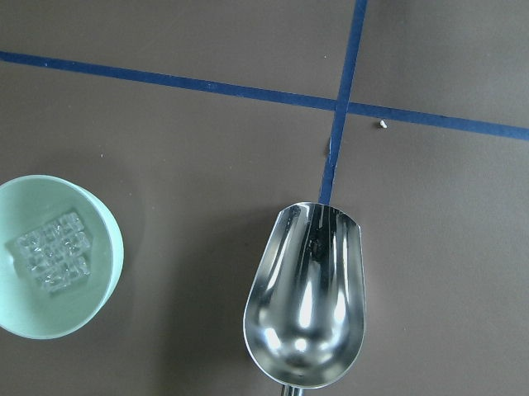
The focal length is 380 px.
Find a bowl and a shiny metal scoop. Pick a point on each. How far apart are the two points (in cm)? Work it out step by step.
Bowl: pixel (102, 247), depth ≈ 36.0 cm
Shiny metal scoop: pixel (307, 305), depth ≈ 31.9 cm
Gap across the image ≈ 19.3 cm
Depth gap = 36.0 - 31.9 = 4.1 cm
Total distance = √(gap across the image² + depth gap²) = √(19.3² + 4.1²) = 19.7 cm
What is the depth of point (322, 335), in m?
0.315
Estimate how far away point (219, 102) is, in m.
0.355
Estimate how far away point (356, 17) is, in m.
0.342
